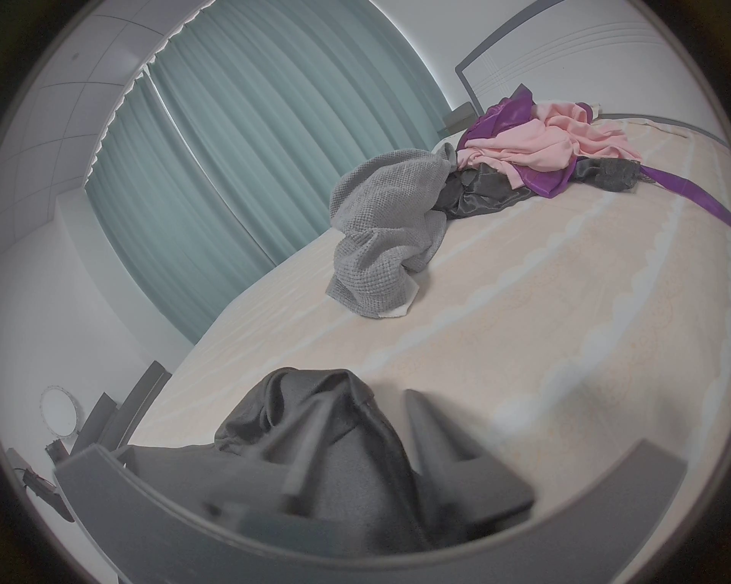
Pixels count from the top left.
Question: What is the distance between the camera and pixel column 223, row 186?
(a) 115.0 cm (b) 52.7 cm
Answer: (a) 115.0 cm

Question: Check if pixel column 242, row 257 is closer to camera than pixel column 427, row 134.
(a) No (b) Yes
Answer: (a) No

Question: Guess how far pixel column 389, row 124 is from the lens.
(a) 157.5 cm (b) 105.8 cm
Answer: (b) 105.8 cm

